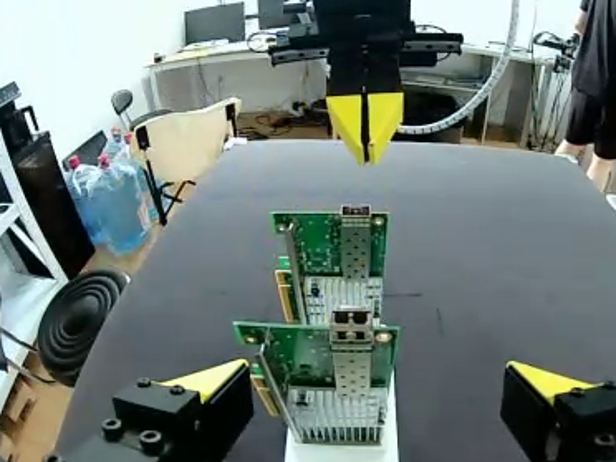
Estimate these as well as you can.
[request] From this vantage point, how far off is the cards at (322, 361)? In mm, please. Digits only.
[reply] 143
[request] What's the depth to the spot at (439, 332)? In mm, please. Digits only.
[reply] 288
[request] Which of the spot at (479, 133) and the spot at (274, 123) is at the greater distance from the camera?
[reply] spot at (274, 123)
[request] What is the depth value of the spot at (173, 25)? In mm, please. Digits only.
[reply] 2558
[request] What's the camera depth reading for the spot at (163, 254)? In mm, please. Digits only.
[reply] 414
[request] ok so the spot at (249, 298) and the spot at (270, 434), which one is further away from the camera in this shot
[reply] spot at (249, 298)
[request] In three-dimensional space, how far apart are the cards at (322, 361) and the spot at (173, 25)? In mm, please. Digits only.
[reply] 3306
